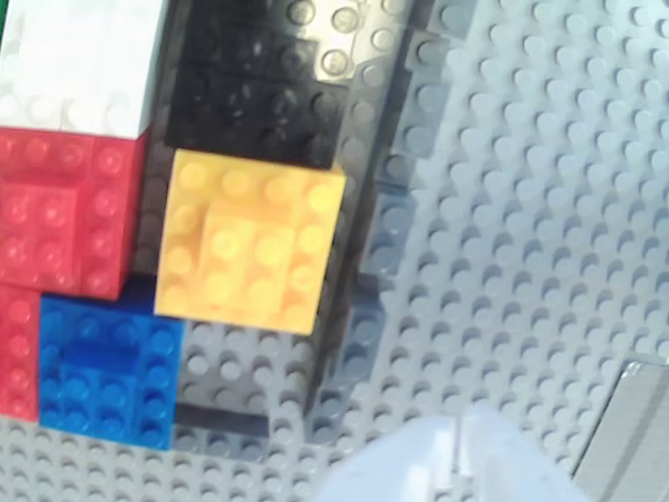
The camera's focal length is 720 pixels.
A straight line from the baseplate at pixel (571, 185) to the orange brick at pixel (249, 224) would be 7.9 cm long.
The orange brick at pixel (249, 224) has a width of 3.1 cm.
The distance between the lens and the baseplate at pixel (571, 185) is 16.2 cm.
